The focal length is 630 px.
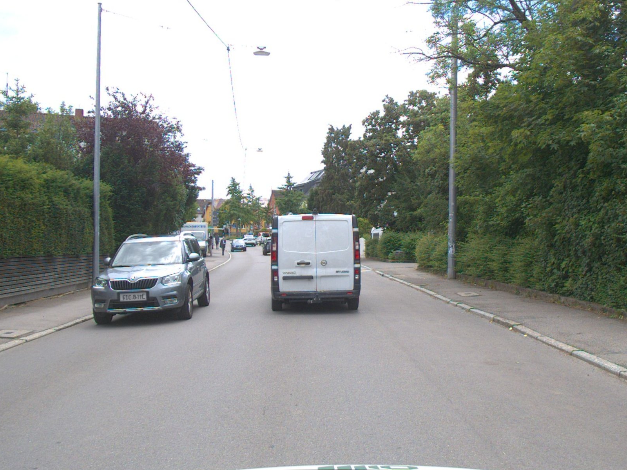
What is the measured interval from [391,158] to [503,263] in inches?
1009

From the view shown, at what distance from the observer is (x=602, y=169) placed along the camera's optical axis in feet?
40.3

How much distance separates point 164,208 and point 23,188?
38.0 feet

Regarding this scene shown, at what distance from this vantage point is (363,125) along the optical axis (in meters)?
44.6

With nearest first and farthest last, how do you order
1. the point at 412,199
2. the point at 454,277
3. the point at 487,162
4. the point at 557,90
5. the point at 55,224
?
the point at 557,90 → the point at 55,224 → the point at 487,162 → the point at 454,277 → the point at 412,199

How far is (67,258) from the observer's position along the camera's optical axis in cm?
1729

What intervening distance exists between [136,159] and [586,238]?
17108mm

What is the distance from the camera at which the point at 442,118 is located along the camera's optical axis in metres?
27.6

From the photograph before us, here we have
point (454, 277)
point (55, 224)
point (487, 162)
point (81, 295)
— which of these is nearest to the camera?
point (55, 224)

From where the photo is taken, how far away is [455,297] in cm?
1620

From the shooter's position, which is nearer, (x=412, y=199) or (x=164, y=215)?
(x=164, y=215)

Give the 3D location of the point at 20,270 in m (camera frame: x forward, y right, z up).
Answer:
(14.45, -6.57, -0.77)

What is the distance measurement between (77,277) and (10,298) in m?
3.94

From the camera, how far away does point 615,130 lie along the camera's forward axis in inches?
459

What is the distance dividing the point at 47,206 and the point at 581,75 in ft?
40.4

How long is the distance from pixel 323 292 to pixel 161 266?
10.7 feet

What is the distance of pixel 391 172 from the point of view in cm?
4179

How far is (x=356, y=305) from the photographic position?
12.9 m

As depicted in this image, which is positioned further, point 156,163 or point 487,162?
point 156,163

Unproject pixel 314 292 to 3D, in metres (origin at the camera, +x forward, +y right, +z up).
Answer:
(12.24, 0.02, -1.06)

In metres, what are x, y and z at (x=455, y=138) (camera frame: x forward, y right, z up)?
(22.94, 5.17, 3.38)

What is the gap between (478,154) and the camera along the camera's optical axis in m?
20.7
